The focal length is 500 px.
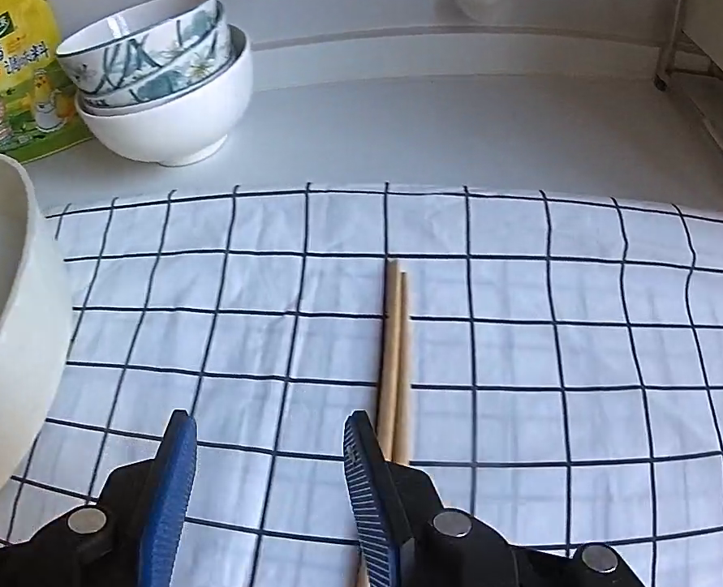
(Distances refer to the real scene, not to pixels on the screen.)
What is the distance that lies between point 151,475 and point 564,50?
0.46 metres

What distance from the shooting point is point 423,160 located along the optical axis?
1.136 ft

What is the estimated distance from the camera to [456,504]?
0.21m

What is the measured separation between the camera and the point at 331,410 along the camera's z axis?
9.40 inches

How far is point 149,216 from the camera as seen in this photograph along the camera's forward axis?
1.017 ft

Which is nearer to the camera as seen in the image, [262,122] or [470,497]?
[470,497]

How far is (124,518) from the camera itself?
0.07m

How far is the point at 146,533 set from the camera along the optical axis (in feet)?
0.23

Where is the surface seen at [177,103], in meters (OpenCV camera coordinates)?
(-0.111, -0.122, 0.283)

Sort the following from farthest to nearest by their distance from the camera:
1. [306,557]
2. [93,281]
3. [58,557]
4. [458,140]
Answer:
1. [458,140]
2. [93,281]
3. [306,557]
4. [58,557]

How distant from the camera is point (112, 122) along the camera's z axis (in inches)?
11.16

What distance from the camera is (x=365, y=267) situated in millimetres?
285

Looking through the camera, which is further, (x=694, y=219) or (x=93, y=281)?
(x=93, y=281)

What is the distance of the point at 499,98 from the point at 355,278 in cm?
22.3

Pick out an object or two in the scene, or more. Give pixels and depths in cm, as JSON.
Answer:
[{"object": "checked cloth", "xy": [591, 409], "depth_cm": 23.0}]

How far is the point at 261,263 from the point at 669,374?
0.24 meters

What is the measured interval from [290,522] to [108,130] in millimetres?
271

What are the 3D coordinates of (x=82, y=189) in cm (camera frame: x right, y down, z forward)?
(-22.8, -9.0, 36.3)
